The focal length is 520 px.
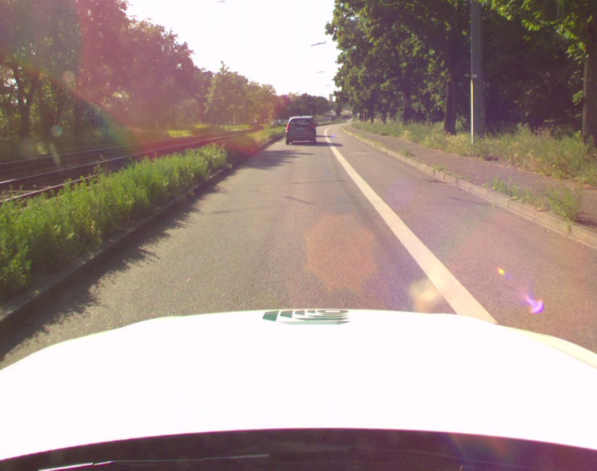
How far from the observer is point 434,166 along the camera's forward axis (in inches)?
551

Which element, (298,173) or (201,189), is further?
(298,173)

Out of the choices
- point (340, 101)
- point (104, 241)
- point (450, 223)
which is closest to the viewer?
point (104, 241)

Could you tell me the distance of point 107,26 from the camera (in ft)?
115

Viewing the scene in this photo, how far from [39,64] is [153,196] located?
1558 inches

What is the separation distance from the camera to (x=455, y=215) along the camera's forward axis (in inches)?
316

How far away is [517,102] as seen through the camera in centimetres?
2613

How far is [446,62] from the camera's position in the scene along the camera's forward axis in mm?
22159

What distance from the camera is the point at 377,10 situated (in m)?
20.3

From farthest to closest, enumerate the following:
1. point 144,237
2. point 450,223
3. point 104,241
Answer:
point 450,223 > point 144,237 > point 104,241

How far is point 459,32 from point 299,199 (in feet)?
57.6

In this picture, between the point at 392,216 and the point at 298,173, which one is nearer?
the point at 392,216

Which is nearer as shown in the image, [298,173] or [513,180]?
[513,180]

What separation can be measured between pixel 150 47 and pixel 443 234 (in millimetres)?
52937

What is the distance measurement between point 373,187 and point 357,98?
47.2m

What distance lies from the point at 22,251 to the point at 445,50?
21.1m

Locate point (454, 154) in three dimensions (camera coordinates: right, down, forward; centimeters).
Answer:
(513, -261, 1714)

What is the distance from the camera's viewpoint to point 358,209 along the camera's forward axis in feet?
27.8

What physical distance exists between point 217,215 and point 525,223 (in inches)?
176

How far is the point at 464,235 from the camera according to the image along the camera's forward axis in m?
6.75

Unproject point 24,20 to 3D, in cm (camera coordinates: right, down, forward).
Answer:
(-1571, -1193, 2803)

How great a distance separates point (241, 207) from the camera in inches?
345

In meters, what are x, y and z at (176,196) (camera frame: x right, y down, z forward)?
(-2.14, -0.67, 9.21)
